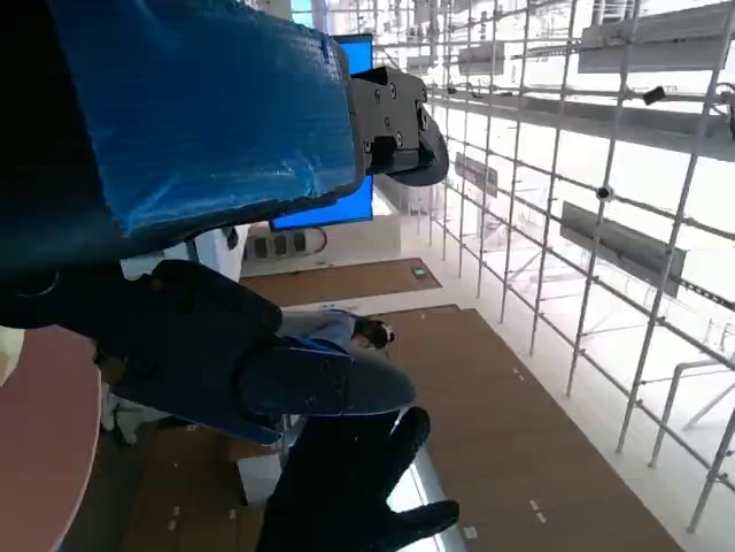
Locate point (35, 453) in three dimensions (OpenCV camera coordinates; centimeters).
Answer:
(-20.2, 10.7, 27.2)

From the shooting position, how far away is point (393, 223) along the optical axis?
12.357 feet

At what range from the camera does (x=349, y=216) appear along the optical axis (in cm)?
133.7

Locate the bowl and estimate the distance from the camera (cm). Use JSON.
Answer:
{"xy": [40, 461], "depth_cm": 27.1}

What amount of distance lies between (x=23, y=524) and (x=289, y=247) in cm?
342.8

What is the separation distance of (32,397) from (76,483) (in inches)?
2.47

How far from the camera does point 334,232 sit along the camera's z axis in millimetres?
3677

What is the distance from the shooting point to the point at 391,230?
3.77 m

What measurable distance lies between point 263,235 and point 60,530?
135.11 inches

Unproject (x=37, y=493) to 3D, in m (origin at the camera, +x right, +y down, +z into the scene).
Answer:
(-0.190, 0.125, 0.258)

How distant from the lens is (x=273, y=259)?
360.1cm

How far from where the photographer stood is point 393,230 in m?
3.78

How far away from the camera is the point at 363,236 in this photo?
146.92 inches

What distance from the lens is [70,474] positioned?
0.27 meters
